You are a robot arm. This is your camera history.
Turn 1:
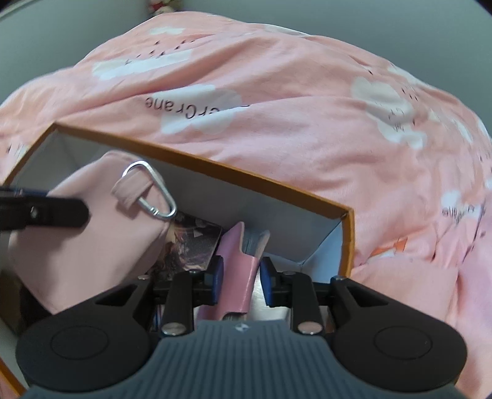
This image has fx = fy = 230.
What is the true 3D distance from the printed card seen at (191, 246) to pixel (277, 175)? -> about 13.0 cm
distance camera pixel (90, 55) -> about 46.0 cm
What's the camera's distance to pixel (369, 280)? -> about 18.0 cm
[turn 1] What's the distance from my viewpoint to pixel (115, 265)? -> about 11.6 cm
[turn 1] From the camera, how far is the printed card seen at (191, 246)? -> about 21.4 cm
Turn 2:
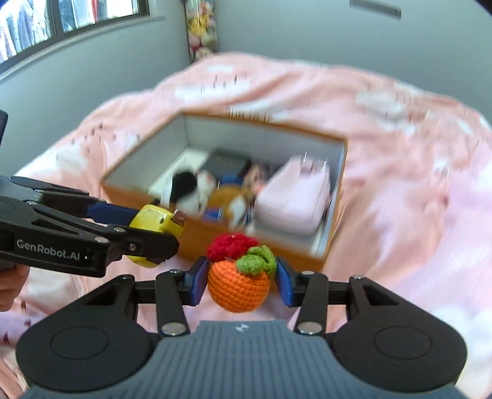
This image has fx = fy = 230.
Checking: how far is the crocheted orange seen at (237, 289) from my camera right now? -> about 11.9 cm
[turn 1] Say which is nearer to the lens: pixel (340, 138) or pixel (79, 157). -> pixel (79, 157)
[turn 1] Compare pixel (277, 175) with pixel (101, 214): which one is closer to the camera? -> pixel (101, 214)
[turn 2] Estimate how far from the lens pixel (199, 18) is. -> about 155.2 cm
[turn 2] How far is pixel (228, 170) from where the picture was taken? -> about 39.4 cm
